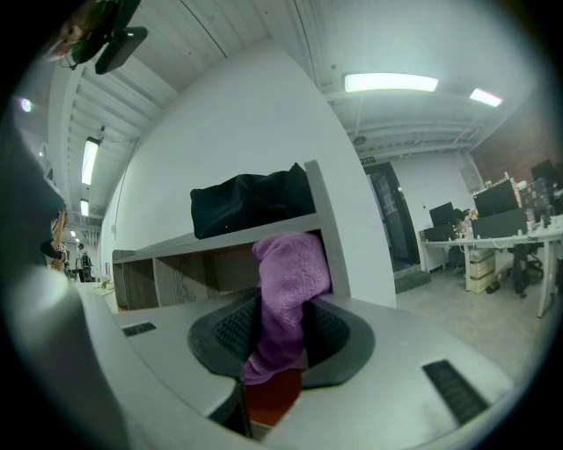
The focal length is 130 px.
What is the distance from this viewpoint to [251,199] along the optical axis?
13.4cm

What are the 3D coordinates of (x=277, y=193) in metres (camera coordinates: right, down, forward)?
(-0.005, -0.032, 0.151)

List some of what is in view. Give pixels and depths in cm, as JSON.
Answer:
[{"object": "black bag", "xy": [250, 199], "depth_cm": 13.3}, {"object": "purple cloth", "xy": [287, 290], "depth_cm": 8.3}]

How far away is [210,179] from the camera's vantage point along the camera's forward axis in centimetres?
33.2

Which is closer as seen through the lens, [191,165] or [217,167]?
[217,167]

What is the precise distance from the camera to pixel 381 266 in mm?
177

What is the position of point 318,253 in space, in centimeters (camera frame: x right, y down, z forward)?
(2.8, 2.4, 9.7)

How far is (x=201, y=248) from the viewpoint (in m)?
0.125

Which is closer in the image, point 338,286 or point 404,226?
point 338,286

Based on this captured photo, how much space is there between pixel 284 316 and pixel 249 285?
7.49 inches

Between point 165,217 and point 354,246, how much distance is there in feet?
1.895

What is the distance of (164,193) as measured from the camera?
42.3cm

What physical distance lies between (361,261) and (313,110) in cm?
35.3

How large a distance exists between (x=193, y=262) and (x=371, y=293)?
328 mm

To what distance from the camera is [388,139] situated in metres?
1.913

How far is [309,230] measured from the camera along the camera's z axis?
0.094m

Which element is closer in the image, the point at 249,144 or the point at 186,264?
the point at 186,264

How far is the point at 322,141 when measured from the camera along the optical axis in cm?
24.6
